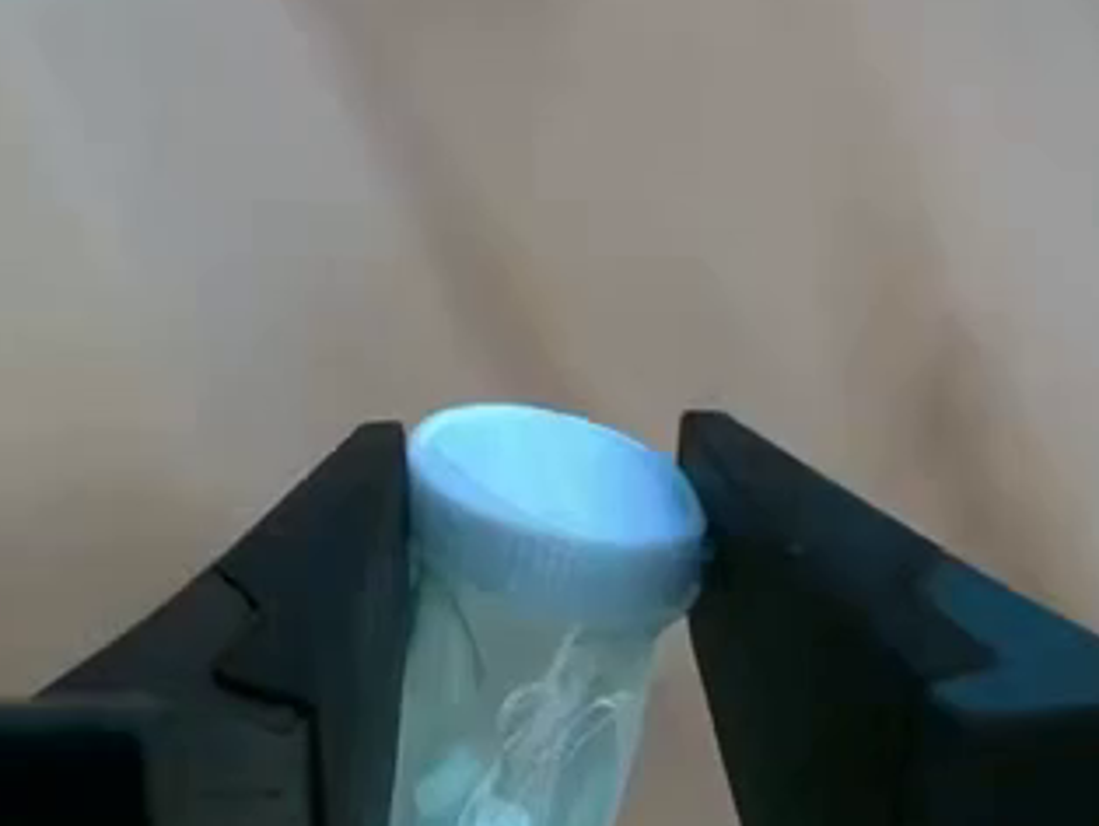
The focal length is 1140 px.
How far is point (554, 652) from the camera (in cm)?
9.3
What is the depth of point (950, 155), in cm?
14.7
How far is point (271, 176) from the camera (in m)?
0.142
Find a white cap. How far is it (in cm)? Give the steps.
Position in the image: (554, 509)
Edges: (410, 474), (701, 551)
Size in pixels = √((701 - 410)² + (551 - 474)²) = 301 px
True size ≈ 2.4 cm
Depth = focal length · true size / size in pixels = 1140 · 2.4 / 301 = 9.1 cm
